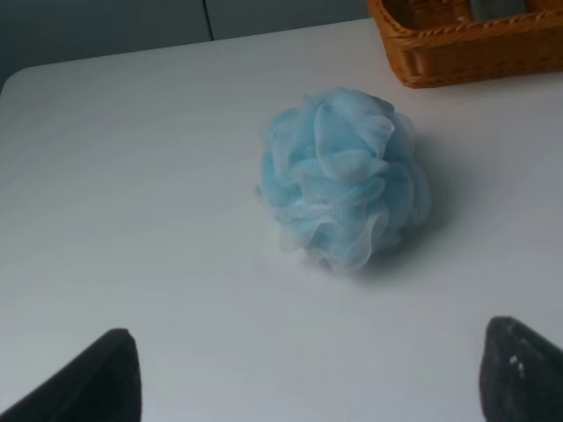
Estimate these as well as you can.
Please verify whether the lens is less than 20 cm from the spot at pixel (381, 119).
no

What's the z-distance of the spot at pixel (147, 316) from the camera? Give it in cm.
44

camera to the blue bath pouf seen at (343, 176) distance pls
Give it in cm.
39

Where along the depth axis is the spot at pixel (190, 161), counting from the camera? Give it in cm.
55

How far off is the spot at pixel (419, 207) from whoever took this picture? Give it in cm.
44

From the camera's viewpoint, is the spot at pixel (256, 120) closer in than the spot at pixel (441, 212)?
no

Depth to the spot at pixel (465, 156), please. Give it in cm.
53

